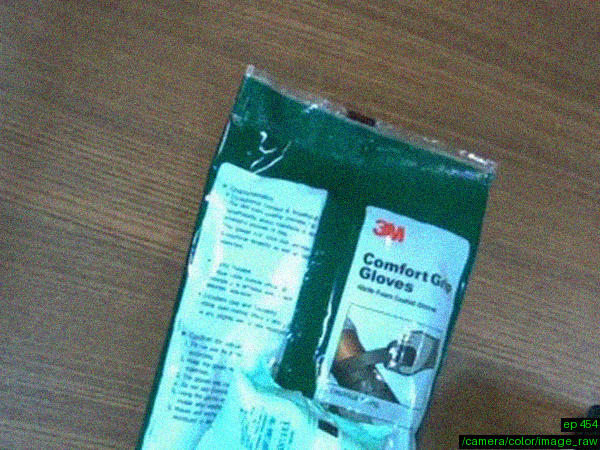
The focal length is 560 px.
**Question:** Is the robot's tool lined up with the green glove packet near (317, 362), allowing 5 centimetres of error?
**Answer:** nope

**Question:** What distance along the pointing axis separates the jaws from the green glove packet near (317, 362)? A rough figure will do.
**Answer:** 13 centimetres

